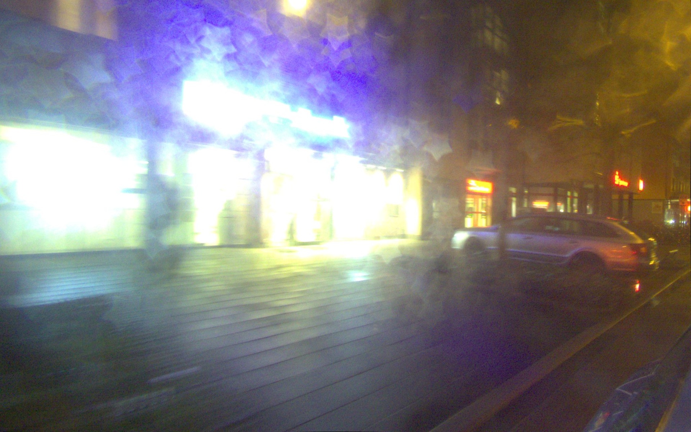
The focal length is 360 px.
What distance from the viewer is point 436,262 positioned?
26.6ft

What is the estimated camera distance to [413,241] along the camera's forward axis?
1408 cm

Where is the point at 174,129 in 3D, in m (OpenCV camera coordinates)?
(-4.22, -2.00, 9.03)

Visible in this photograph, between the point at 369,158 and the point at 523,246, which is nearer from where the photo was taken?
the point at 523,246

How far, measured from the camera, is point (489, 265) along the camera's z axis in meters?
7.20

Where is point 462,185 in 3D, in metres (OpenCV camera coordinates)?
(5.81, -1.21, 17.09)

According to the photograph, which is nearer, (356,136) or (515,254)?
(515,254)

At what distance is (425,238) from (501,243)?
7.44 meters

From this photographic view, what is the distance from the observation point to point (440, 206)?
52.5 ft

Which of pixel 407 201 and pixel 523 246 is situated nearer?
pixel 523 246

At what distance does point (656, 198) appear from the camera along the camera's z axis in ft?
130

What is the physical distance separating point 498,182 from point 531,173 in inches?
138

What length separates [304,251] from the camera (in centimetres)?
991

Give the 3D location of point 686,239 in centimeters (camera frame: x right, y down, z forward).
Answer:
(2042, 160, 2108)

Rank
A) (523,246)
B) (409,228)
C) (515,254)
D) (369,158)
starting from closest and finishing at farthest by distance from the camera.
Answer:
(515,254), (523,246), (369,158), (409,228)

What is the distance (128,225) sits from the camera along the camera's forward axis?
9080mm

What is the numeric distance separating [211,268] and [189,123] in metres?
4.54

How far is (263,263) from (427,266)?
3.72 m

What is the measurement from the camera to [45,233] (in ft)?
32.9

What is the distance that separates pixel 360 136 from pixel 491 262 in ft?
25.9

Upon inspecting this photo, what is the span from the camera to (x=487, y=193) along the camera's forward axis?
21.7 metres

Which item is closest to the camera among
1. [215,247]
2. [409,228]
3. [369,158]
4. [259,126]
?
[259,126]

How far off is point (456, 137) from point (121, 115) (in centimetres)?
1335
